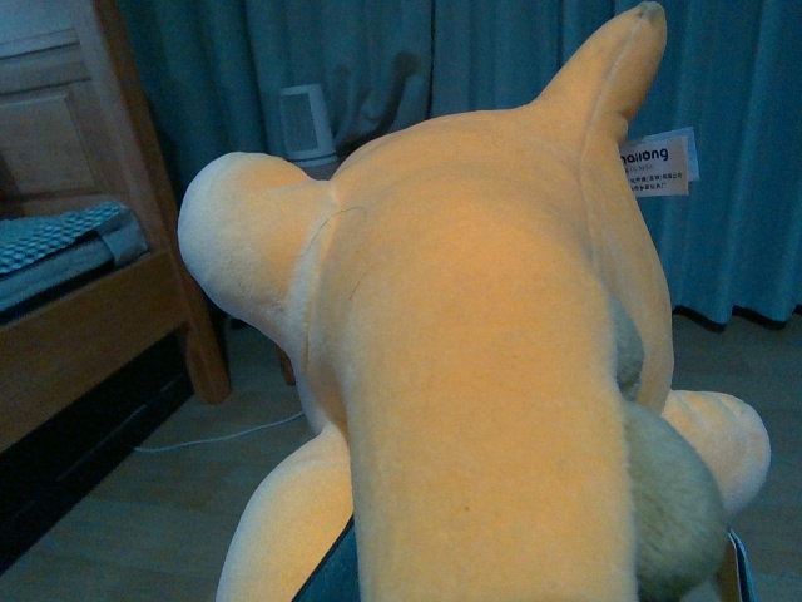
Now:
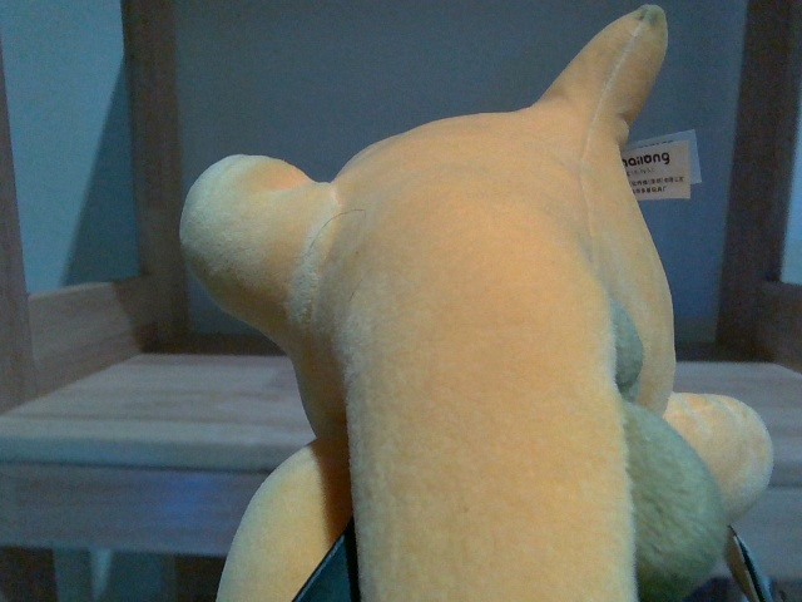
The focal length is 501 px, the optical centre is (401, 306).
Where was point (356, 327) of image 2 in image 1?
moved
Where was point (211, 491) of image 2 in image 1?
out of view
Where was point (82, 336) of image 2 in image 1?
out of view
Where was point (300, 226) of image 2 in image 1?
moved
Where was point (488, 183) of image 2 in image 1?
moved
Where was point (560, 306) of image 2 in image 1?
moved
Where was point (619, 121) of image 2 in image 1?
moved
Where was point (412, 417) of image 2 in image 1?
moved
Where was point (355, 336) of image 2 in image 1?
moved
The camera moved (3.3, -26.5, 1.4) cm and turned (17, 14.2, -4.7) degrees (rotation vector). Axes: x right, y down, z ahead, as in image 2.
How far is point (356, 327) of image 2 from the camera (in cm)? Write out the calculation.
Match in image 1: it moved, so can't triangulate
Depth by eye ≈ 7.6 cm
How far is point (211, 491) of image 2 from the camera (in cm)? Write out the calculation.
Match in image 1: out of view, so can't triangulate
Depth by eye ≈ 29.3 cm
